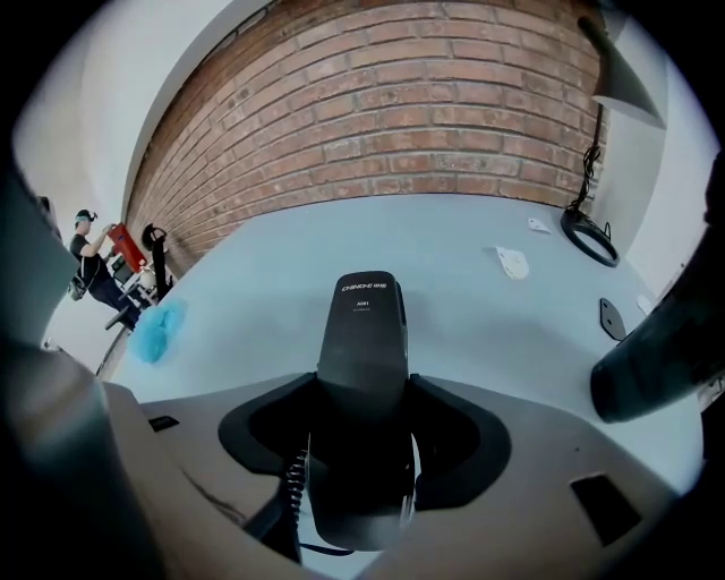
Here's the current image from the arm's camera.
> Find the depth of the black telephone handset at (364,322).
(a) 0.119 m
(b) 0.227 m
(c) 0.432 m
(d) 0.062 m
(a)
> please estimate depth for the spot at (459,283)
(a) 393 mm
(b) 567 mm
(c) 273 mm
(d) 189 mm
(d)
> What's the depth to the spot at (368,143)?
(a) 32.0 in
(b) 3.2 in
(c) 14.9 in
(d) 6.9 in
(c)
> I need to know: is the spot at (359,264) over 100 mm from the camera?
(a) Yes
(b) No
(a)
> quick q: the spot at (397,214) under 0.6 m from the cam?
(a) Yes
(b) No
(a)
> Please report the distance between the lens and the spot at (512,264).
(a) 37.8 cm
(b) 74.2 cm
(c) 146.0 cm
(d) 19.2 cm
(d)
